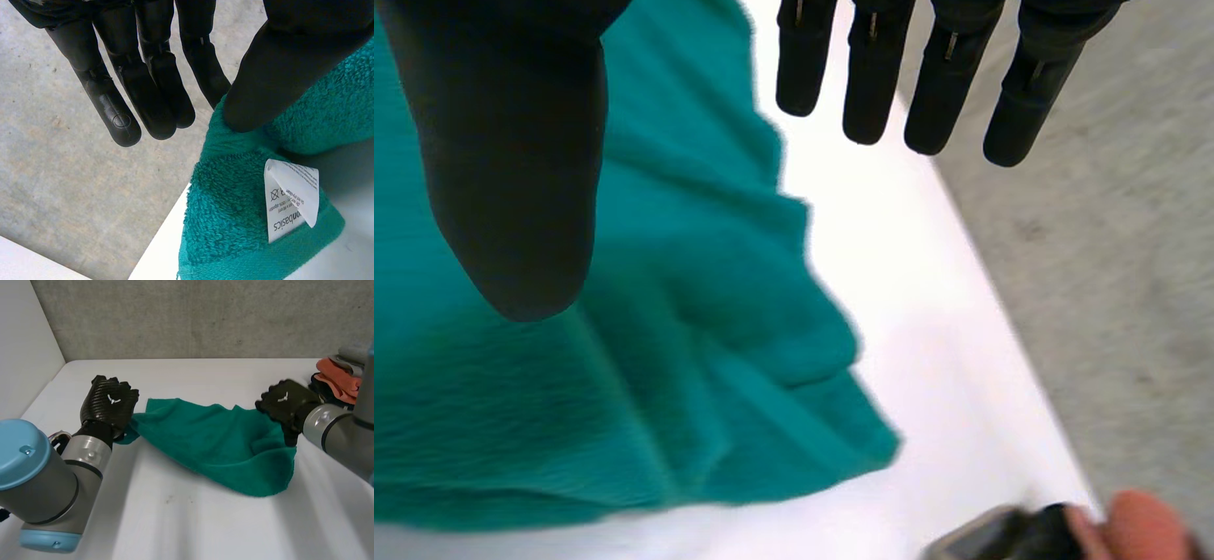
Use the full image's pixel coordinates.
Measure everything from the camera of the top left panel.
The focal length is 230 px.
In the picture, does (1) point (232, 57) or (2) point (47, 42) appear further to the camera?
(1) point (232, 57)

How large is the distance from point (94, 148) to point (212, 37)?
491mm

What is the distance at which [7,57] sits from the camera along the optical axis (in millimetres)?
585

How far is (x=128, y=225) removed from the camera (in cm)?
67.1

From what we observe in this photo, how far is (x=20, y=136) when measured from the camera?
1.963 feet

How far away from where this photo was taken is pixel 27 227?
23.98 inches

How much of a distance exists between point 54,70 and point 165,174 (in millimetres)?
422

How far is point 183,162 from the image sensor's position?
0.71 m

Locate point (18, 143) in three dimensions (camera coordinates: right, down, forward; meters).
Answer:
(-0.445, 0.003, 0.598)

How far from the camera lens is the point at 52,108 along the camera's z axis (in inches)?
24.20

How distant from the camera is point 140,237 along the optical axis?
68.0cm

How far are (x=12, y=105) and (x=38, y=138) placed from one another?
0.10 meters

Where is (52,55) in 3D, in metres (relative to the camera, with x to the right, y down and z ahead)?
(-0.363, -0.234, 0.610)

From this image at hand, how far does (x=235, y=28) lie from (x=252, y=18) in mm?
72

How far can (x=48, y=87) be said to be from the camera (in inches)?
24.05
